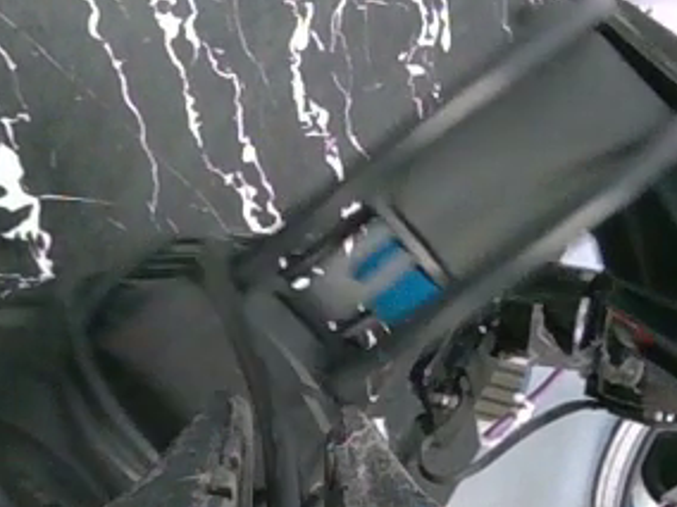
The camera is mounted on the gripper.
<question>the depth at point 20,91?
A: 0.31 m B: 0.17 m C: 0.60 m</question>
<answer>A</answer>
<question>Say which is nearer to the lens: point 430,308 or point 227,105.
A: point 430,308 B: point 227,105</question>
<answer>A</answer>
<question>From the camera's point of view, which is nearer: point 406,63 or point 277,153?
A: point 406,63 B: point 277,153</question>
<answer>B</answer>
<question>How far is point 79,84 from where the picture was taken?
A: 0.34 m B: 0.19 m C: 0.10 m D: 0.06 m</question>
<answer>A</answer>
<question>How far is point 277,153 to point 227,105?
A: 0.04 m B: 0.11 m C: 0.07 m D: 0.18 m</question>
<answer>A</answer>
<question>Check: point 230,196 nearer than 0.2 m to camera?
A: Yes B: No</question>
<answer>B</answer>
